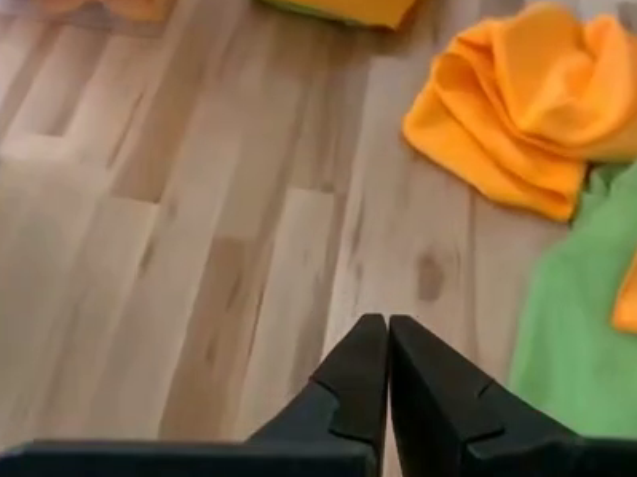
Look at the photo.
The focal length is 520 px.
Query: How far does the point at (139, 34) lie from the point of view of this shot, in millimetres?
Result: The estimated depth of the point at (139, 34) from the camera is 457 millimetres.
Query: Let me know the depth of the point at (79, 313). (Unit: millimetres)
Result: Measured from the camera, the point at (79, 313) is 341 millimetres away.
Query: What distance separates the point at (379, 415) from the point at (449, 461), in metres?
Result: The distance of the point at (379, 415) from the point at (449, 461) is about 0.010 metres.
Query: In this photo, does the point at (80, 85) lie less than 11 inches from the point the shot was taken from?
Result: no
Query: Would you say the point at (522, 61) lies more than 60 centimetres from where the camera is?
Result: no
